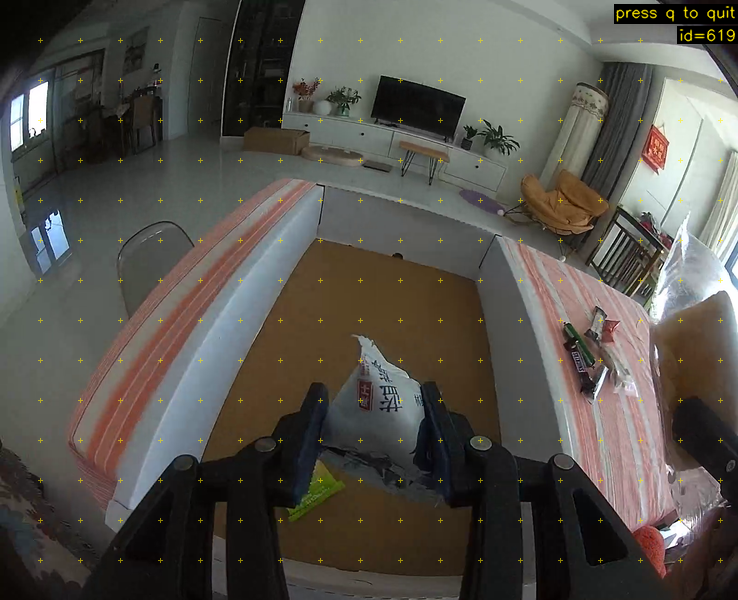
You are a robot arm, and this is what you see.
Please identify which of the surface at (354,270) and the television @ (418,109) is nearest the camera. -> The surface at (354,270).
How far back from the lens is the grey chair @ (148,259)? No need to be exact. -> 55 cm.
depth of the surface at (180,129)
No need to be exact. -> 259 cm.
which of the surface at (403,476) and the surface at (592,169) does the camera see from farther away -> The surface at (592,169).
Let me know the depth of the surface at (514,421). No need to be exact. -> 26 cm.
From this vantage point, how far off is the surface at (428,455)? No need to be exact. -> 9 cm.
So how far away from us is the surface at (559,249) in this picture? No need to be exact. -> 211 cm.
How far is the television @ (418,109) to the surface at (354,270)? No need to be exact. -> 273 cm.
